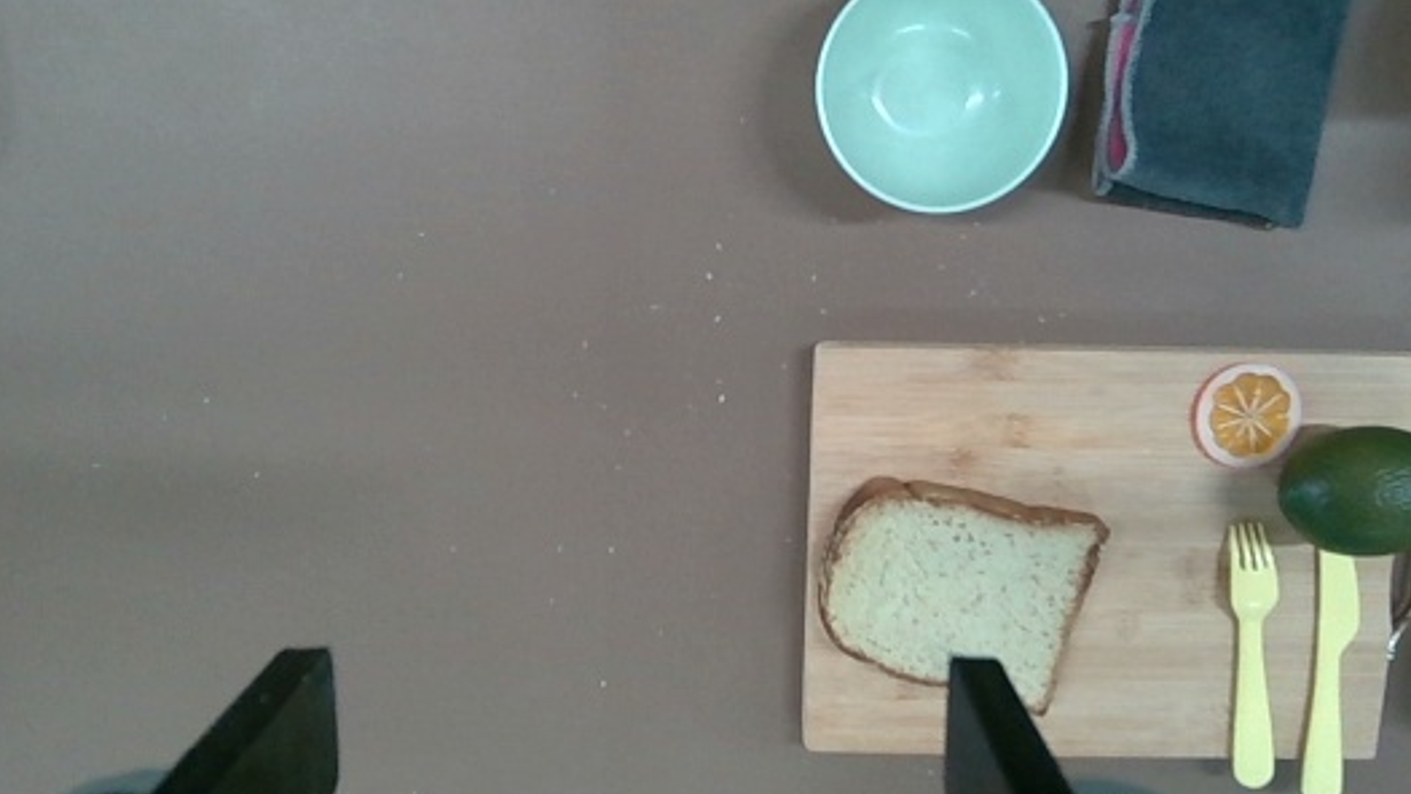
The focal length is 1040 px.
Measured point to point, the yellow fork at (x=1254, y=572) and the bread at (x=937, y=572) are 17 cm apart.
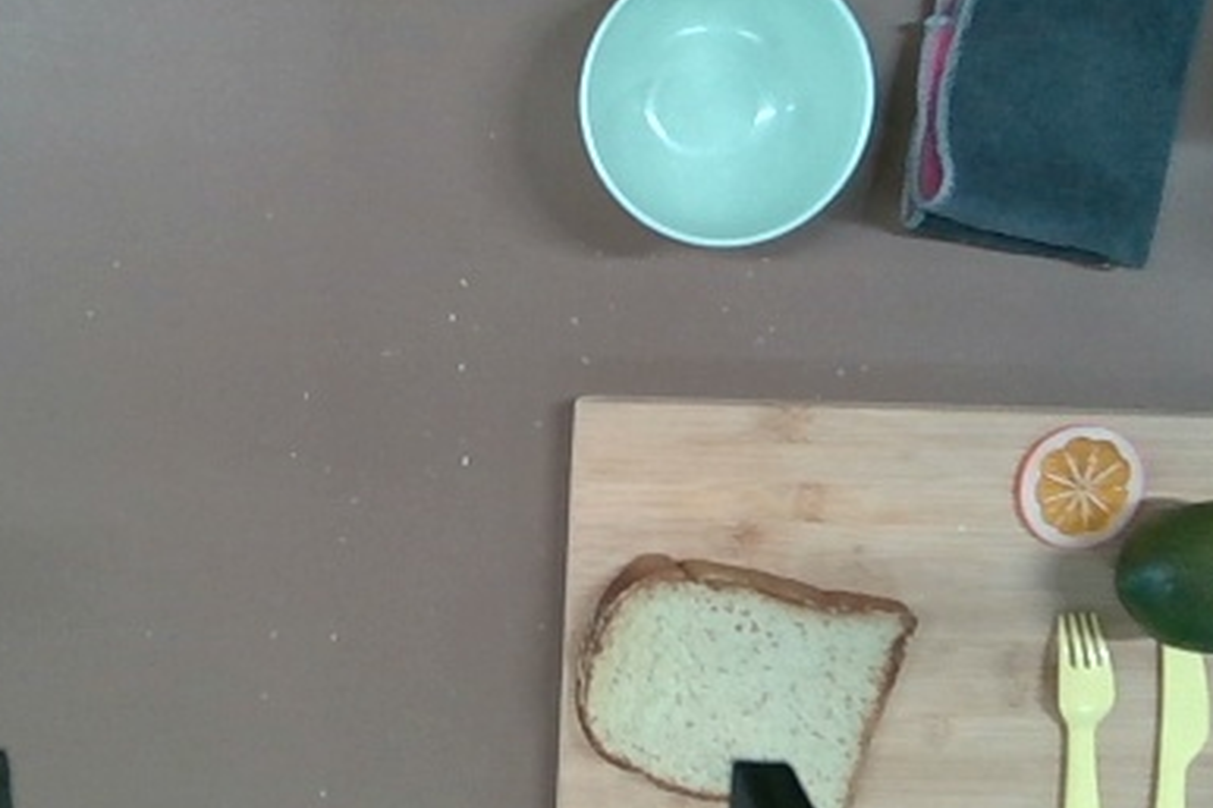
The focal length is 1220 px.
Measured point to point, the orange slice at (x=1079, y=482) and the bread at (x=711, y=668) are 19 cm apart.
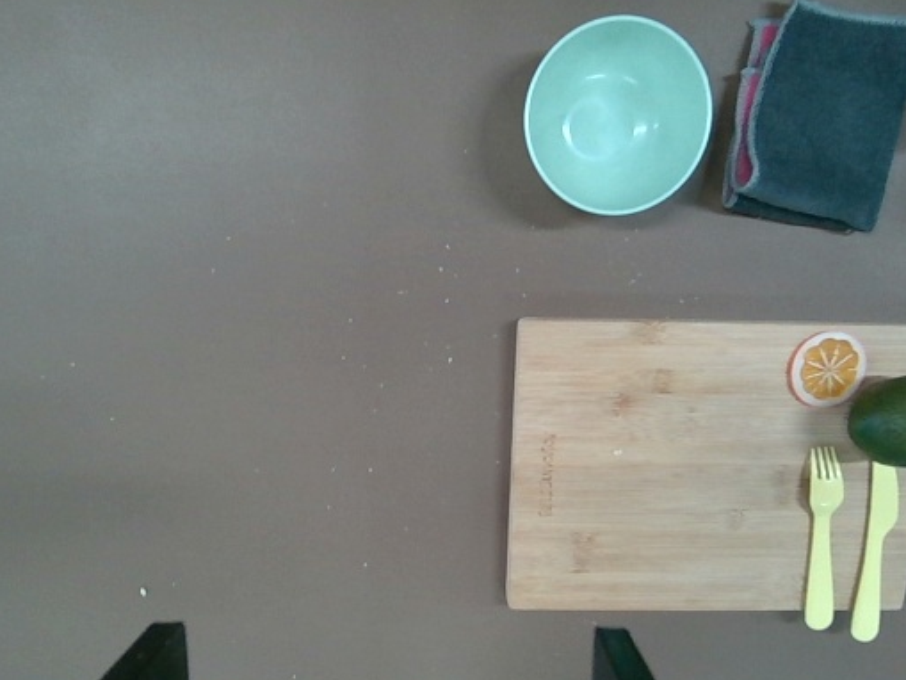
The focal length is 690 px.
Measured point to point, the orange slice at (x=826, y=364) and the yellow knife at (x=883, y=492) are 12 cm apart.
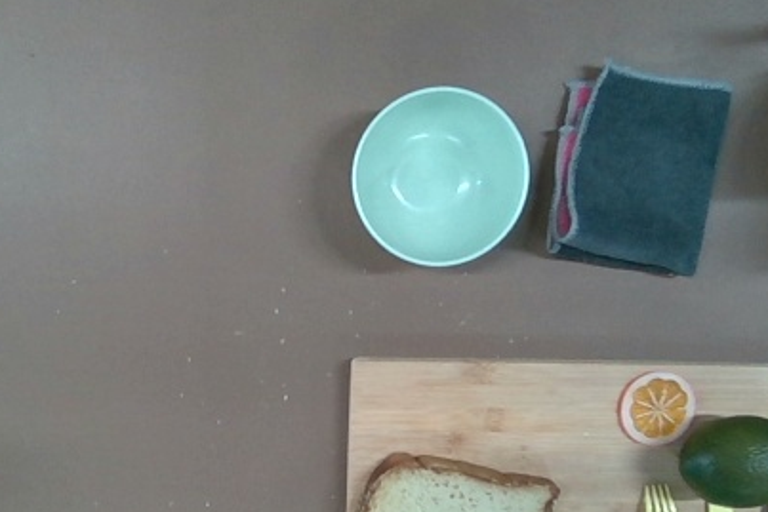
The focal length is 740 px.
Measured point to point, the orange slice at (x=656, y=408) and the yellow fork at (x=656, y=497) are 7 cm apart.
